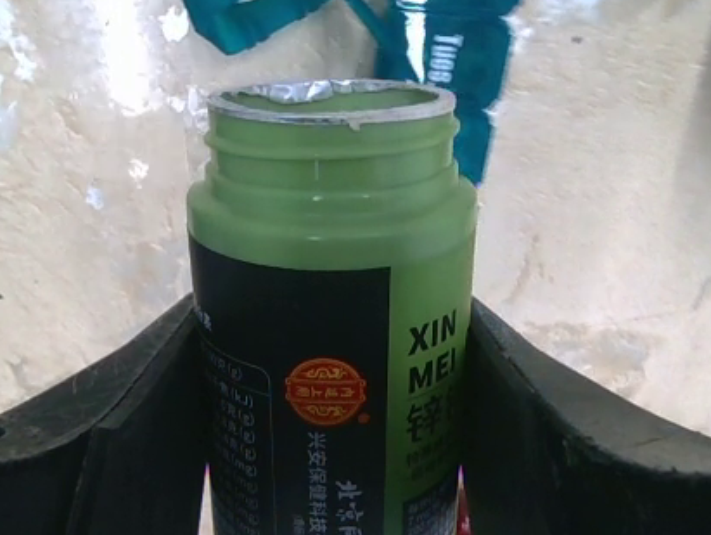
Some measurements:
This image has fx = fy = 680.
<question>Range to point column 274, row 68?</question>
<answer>Roughly 22.1 cm</answer>
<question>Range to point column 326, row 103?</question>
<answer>Roughly 10.6 cm</answer>
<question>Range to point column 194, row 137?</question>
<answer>Roughly 23.2 cm</answer>
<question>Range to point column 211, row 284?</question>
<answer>Roughly 10.5 cm</answer>
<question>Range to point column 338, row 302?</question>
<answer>Roughly 9.7 cm</answer>
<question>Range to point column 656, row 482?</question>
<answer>Roughly 5.5 cm</answer>
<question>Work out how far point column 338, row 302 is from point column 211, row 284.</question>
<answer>Roughly 2.1 cm</answer>
